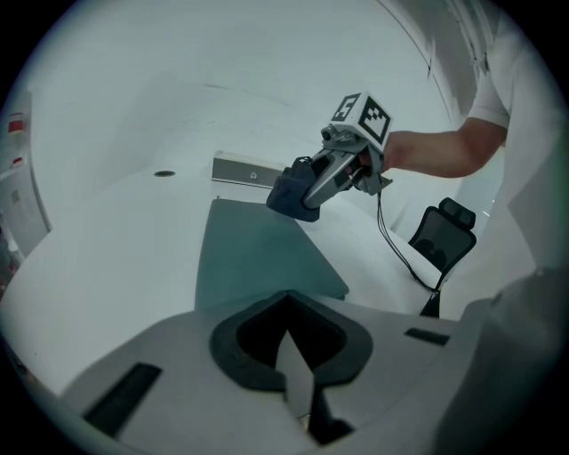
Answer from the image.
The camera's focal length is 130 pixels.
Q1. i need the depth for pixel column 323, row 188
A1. 6.9 inches.

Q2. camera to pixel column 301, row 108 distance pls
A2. 17.9 inches.

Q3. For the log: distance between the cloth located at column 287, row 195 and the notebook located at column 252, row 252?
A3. 3.5 inches.

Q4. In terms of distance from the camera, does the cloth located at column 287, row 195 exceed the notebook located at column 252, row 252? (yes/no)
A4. Yes.

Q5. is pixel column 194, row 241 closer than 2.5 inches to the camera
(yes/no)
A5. No.

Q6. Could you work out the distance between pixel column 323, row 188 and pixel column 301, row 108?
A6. 20.6 inches.

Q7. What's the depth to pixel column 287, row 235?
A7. 7.6 inches.

